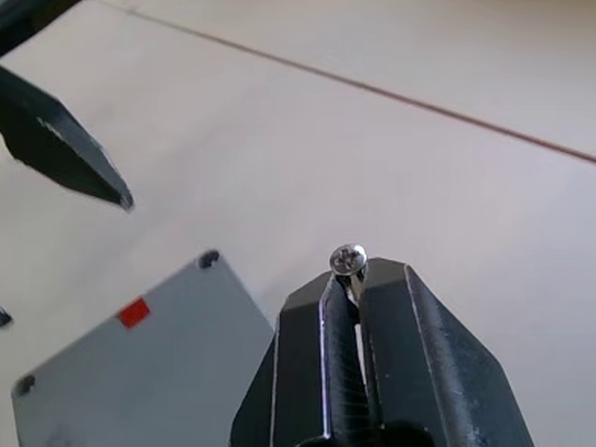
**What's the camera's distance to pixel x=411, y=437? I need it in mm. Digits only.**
61

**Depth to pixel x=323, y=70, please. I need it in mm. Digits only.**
340

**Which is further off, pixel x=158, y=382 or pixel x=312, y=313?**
pixel x=158, y=382

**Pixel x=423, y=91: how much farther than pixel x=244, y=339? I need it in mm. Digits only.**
135

